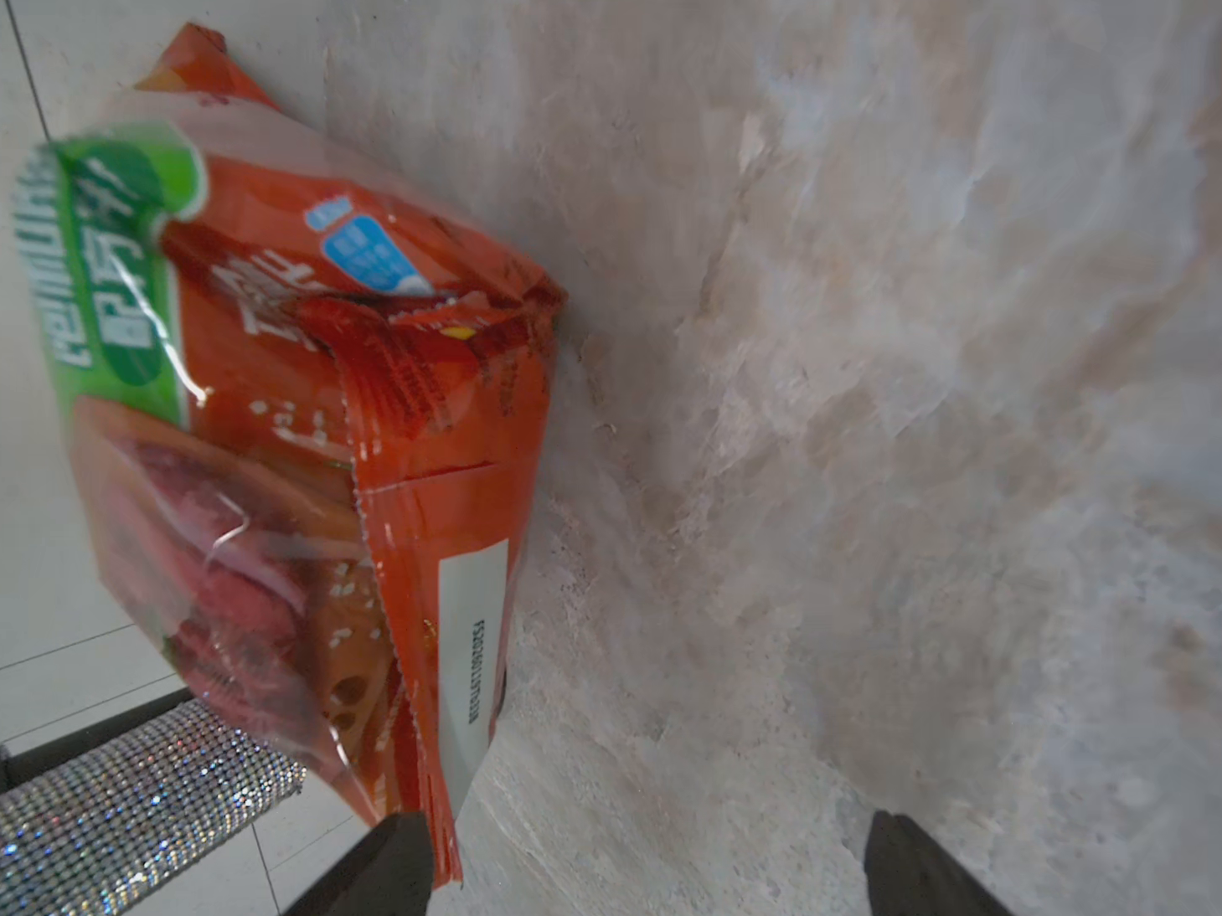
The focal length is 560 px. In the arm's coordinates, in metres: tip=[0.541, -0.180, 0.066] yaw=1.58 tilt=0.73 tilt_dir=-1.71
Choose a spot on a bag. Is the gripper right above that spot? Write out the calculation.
Bag: at (300, 346)
Going straight down, the gripper lands at: (791, 684)
Gap right in the picture ≈ -0.052 m
Gap up in the picture ≈ 0.072 m
Picture right, in the arm's axes = (cos(yaw), sin(yaw)) = (cos(1.58), sin(1.58)) = (-0.009, 1.000)
Picture up, in the arm's axes = (-sin(yaw), cos(yaw)) = (-1.000, -0.009)
Move = gap right × picture right + gap up × picture up = -0.052 × (-0.009, 1.000) + 0.072 × (-1.000, -0.009) = (-0.072, -0.053) m
New position = tip + move = (0.541, -0.180) + (-0.072, -0.053) = (0.469, -0.233) m
Length of the move = √((-0.072)² + (-0.053)²) = 0.089 m
Lined up (within 0.02 m)? 0.089 ≥ 0.02, so no
